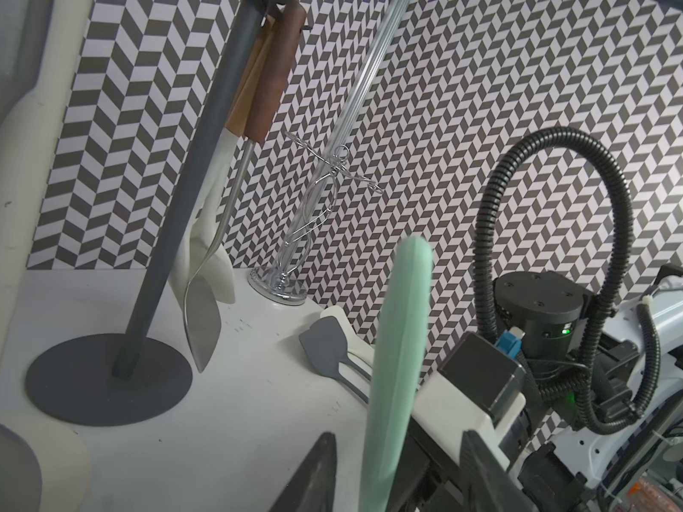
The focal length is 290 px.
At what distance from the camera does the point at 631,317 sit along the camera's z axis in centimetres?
26.7

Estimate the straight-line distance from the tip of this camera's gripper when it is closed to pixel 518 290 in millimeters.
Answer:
160

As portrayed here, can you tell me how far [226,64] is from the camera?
28.1 cm

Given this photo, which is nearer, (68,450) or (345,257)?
(68,450)

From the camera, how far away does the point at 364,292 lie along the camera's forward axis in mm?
826

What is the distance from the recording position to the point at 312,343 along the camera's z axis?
570mm

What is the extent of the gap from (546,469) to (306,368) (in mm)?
396

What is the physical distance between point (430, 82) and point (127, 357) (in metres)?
0.812

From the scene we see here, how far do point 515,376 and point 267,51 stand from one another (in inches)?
12.50

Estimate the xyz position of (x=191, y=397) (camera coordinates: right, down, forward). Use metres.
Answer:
(-0.184, 0.168, 0.384)

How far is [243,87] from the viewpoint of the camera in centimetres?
29.3

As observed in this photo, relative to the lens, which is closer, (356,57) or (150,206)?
(150,206)

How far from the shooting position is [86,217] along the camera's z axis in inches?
19.41

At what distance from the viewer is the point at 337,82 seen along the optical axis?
76.5 cm

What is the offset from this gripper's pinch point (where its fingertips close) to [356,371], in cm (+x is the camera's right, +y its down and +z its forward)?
(2.1, 17.5, 50.5)

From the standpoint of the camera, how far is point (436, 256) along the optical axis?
0.732m

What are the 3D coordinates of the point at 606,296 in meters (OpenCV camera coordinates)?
(0.171, 0.024, 0.161)

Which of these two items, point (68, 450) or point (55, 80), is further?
point (68, 450)

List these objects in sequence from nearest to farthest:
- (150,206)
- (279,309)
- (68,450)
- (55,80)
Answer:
(55,80) < (68,450) < (150,206) < (279,309)

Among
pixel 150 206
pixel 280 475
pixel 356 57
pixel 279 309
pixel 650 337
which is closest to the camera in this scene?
pixel 650 337

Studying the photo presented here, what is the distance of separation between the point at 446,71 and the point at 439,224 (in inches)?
14.42

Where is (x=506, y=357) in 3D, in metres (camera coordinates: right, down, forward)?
(0.072, 0.042, 0.115)

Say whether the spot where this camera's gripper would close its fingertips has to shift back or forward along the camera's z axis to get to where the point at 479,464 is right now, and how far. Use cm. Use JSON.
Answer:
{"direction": "back", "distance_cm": 2.7}

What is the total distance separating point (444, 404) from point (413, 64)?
85.9 centimetres

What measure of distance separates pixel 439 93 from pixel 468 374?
788mm

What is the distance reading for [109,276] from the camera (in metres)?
0.521

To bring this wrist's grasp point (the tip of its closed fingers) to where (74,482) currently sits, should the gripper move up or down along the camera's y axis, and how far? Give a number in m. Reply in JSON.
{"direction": "down", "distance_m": 0.122}
